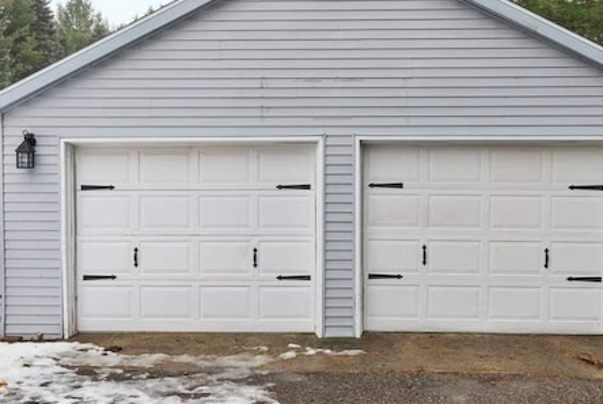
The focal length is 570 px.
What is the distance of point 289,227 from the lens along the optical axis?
6.14 meters

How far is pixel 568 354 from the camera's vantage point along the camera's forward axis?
5.27 metres

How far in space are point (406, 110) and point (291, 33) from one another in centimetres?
146

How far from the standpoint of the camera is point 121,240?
632cm

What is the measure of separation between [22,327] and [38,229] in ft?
3.44

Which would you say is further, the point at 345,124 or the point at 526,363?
the point at 345,124

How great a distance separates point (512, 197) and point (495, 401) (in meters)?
2.45

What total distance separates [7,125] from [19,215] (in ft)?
3.10

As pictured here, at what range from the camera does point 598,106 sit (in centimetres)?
562

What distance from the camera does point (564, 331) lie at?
5868 millimetres

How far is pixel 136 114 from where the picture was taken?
6110mm

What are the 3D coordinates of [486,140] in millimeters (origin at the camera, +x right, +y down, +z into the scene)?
(1924, -636, 5795)

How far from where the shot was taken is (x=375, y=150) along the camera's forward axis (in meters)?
6.05

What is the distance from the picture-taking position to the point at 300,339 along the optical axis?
5923 millimetres

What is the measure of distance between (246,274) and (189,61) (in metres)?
2.32

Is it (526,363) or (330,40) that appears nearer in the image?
(526,363)

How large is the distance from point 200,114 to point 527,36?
3491 millimetres

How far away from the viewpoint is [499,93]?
5764mm

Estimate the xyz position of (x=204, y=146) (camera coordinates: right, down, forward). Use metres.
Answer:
(-1.04, -0.60, 6.22)

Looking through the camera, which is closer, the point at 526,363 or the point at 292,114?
the point at 526,363

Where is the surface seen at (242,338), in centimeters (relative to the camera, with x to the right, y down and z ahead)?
(-61, 142, 603)
